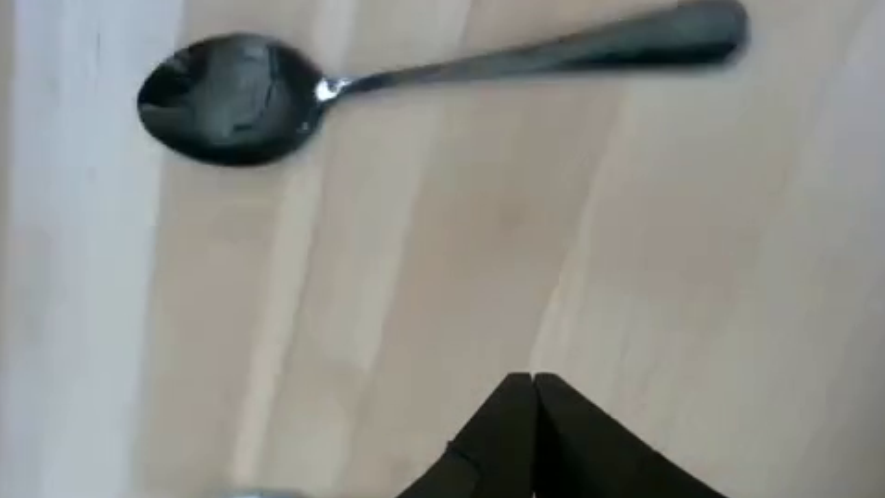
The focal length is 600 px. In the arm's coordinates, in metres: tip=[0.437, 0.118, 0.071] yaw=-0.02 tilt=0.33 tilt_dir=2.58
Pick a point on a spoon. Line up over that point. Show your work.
Spoon: pixel (415, 80)
Going straight down, the gripper lands at: (577, 324)
Gap right in the image: about -0.045 m
Gap up in the image: about 0.068 m
Image right, in the arm's axes = (cos(yaw), sin(yaw)) = (cos(-0.02), sin(-0.02)) = (1.000, -0.020)
Image up, in the arm's axes = (-sin(yaw), cos(yaw)) = (0.020, 1.000)
Move = gap right * image right + gap up * image up = -0.045 * (1.000, -0.020) + 0.068 * (0.020, 1.000) = (-0.044, 0.069) m
Goal = tip + move = (0.437, 0.118) + (-0.044, 0.069) = (0.393, 0.187) m
Distance to move = sqrt((-0.044)^2 + 0.069^2) = 0.082 m
Lined up before moving (within 0.02 m)? 0.082 >= 0.02, so no
